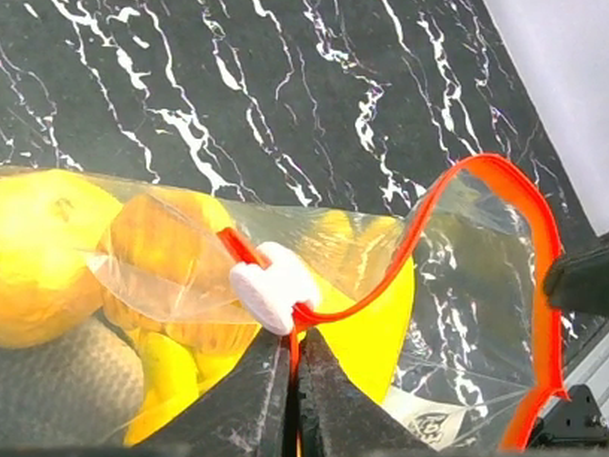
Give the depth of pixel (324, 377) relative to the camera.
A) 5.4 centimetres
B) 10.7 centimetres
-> B)
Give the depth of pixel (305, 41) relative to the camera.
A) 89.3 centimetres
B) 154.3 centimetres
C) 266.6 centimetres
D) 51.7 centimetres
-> D)
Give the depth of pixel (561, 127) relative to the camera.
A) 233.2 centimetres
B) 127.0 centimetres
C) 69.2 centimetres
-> C)
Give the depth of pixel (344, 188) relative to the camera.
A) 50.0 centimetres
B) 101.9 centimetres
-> A)
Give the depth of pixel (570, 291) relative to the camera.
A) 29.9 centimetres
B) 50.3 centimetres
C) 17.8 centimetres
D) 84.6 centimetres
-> C)
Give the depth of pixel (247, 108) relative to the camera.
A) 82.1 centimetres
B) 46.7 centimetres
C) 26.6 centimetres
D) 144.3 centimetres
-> B)
